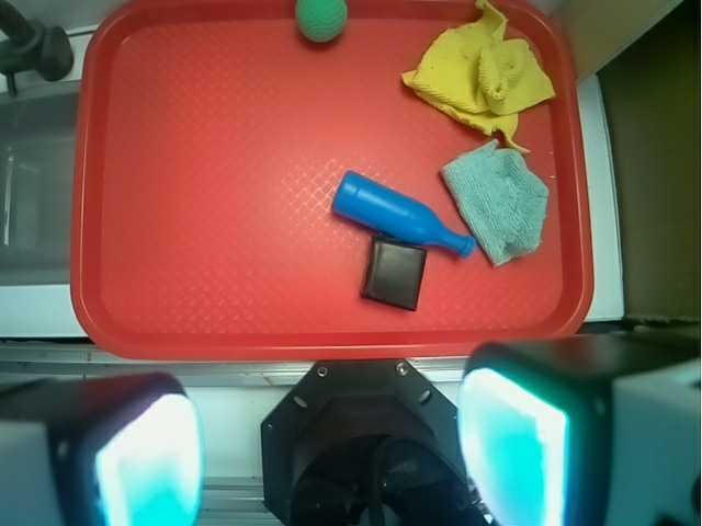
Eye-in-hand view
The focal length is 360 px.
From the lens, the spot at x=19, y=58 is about 26.9 centimeters away.
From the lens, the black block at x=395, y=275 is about 27.5 centimeters away.
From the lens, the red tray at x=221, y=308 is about 28.5 centimeters away.
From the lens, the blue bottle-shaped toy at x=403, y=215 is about 26.6 centimeters away.
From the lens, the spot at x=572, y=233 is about 29.2 centimeters away.
